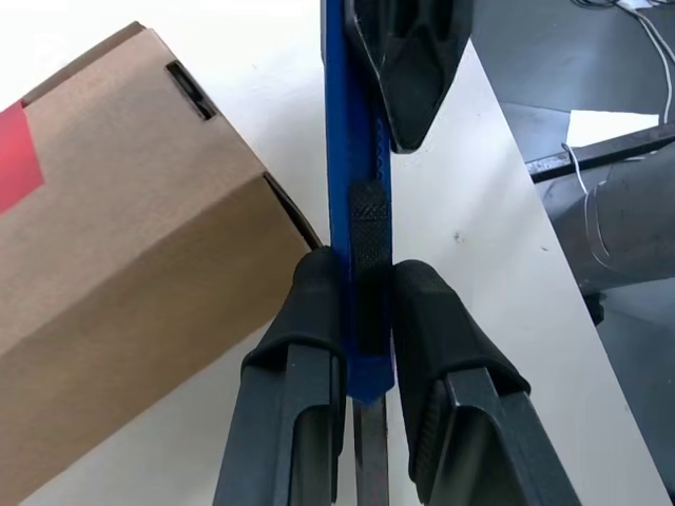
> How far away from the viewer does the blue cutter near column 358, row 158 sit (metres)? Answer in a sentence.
The depth of the blue cutter near column 358, row 158 is 0.095m.
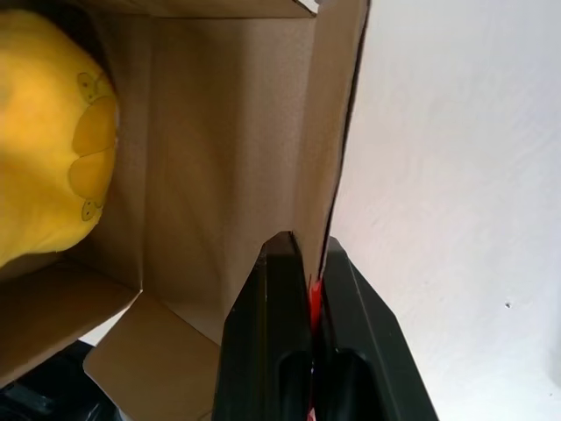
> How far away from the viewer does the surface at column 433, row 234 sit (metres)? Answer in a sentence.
The depth of the surface at column 433, row 234 is 0.175m.
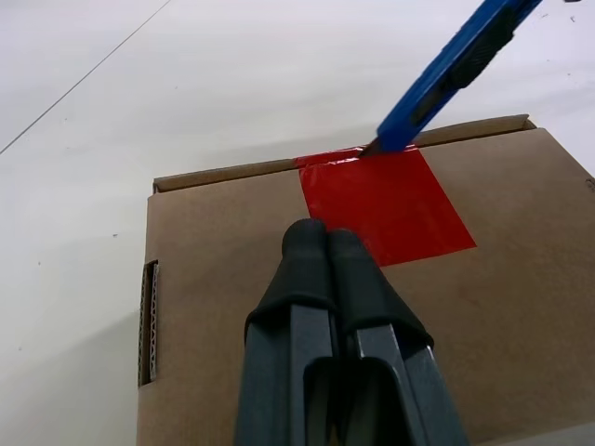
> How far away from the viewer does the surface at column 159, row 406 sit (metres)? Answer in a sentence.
The depth of the surface at column 159, row 406 is 0.089m.
